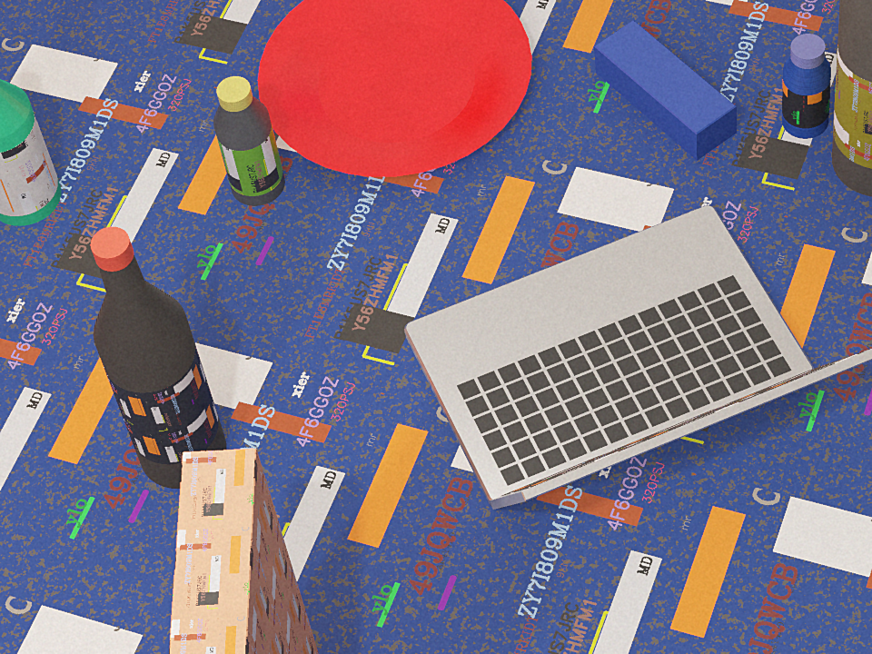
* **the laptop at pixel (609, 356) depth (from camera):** 2.10 meters.
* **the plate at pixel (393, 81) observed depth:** 2.32 meters.
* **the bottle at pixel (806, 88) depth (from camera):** 2.18 meters.
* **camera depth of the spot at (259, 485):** 1.72 meters.
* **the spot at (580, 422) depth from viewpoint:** 2.07 meters.
